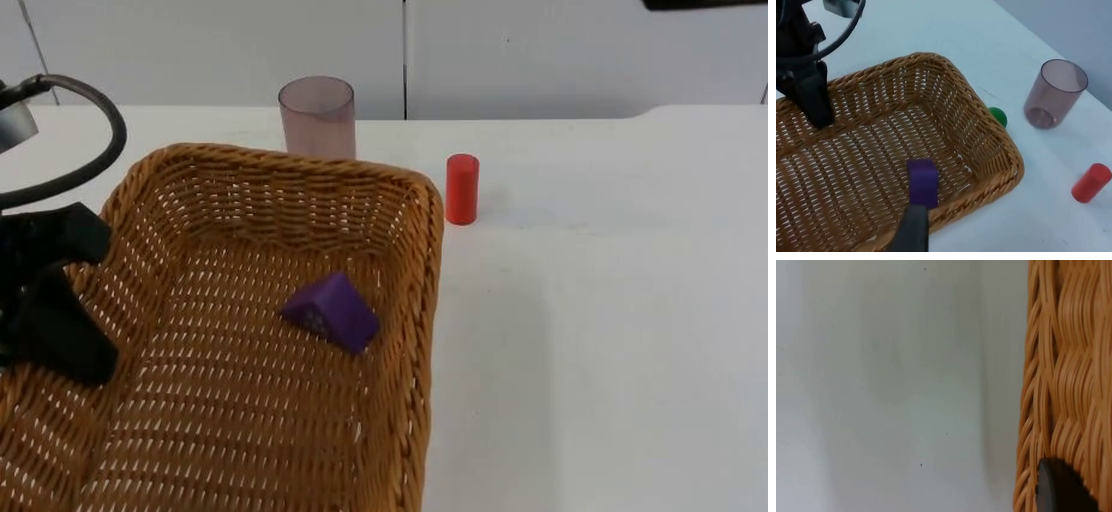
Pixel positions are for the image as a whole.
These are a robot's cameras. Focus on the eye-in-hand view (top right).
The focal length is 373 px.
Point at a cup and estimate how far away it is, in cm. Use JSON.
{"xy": [1056, 92], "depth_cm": 55.1}
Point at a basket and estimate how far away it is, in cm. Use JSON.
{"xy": [989, 150], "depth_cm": 46.4}
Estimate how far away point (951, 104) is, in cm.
52.2
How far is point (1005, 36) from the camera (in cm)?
77.2
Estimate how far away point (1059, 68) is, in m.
0.589
